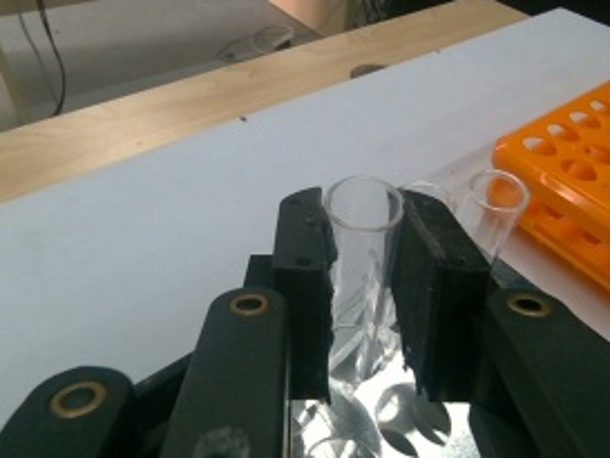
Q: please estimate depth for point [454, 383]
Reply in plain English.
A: The camera is 8.4 cm from point [454, 383].
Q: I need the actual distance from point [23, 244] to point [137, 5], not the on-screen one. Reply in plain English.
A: It's about 215.1 cm.
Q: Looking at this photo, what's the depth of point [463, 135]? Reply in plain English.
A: Around 33.5 cm.
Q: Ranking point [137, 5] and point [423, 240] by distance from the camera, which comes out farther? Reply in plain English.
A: Point [137, 5] is farther.
